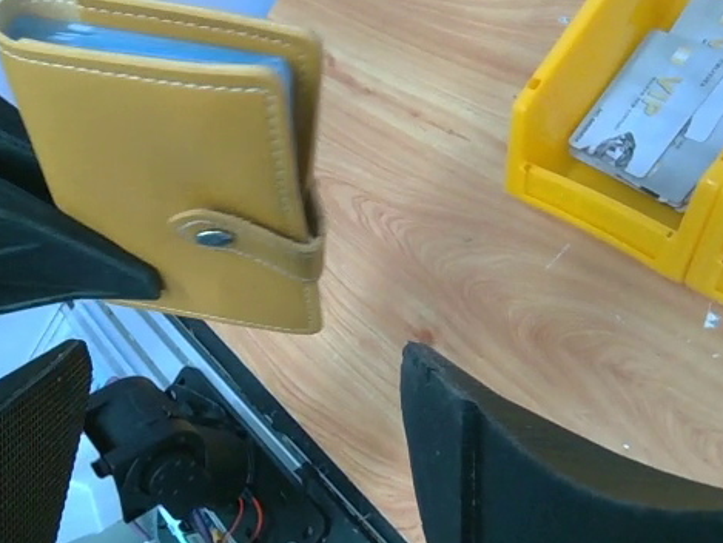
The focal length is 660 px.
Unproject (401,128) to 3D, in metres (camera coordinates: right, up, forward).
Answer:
(0.030, 0.114, 0.540)

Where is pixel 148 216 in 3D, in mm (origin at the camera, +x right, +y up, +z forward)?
(-56, 14, 168)

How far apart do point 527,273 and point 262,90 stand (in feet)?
1.160

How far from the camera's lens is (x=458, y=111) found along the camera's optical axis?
20.40 inches

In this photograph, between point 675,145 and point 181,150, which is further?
point 675,145

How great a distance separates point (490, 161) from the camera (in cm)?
49.3

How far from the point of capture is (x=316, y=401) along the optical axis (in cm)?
51.3

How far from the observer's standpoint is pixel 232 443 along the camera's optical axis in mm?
501

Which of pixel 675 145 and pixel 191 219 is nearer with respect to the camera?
pixel 191 219

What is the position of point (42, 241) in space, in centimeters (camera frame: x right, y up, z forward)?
(-9.0, 0.9, 17.7)

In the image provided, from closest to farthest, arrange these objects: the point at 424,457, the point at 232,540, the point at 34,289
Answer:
the point at 424,457, the point at 34,289, the point at 232,540

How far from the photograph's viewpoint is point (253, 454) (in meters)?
0.518

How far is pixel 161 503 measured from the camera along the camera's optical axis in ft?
1.385

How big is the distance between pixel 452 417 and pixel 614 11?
0.369 m

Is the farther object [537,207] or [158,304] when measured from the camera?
[537,207]

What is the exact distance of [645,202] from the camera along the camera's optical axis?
1.391ft

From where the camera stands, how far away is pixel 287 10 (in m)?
0.645

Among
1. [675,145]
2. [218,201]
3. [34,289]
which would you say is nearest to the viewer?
[218,201]

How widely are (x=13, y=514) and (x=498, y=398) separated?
0.081m

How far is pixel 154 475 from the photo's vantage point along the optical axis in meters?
0.405

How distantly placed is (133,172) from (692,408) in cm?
35.0

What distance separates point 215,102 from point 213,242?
4.5 cm

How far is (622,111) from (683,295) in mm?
118
